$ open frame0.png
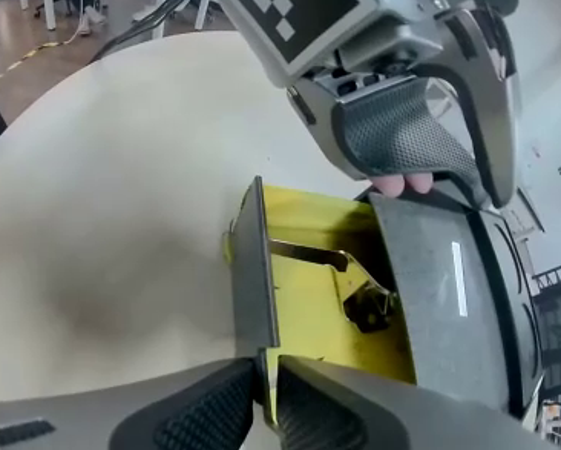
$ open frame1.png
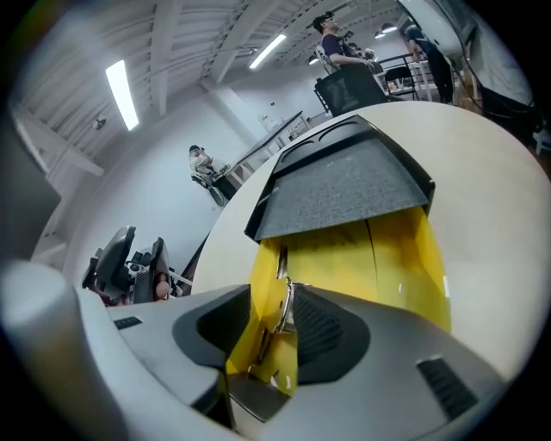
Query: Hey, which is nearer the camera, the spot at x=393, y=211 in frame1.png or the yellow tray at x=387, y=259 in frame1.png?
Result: the spot at x=393, y=211 in frame1.png
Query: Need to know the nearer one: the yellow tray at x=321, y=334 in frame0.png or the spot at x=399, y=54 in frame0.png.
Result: the spot at x=399, y=54 in frame0.png
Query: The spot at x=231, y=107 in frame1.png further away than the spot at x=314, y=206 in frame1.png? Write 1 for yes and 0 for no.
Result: 1
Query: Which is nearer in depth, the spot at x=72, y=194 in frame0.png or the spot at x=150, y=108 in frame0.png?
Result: the spot at x=72, y=194 in frame0.png
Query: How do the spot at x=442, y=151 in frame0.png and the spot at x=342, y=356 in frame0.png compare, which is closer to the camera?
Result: the spot at x=442, y=151 in frame0.png
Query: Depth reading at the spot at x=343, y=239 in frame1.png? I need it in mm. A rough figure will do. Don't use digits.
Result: one hundred fifty-eight millimetres
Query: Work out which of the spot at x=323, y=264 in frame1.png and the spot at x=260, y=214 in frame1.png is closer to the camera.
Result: the spot at x=323, y=264 in frame1.png
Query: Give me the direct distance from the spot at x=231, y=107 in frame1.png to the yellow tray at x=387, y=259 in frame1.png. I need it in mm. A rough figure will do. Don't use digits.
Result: three thousand six hundred ninety-seven millimetres
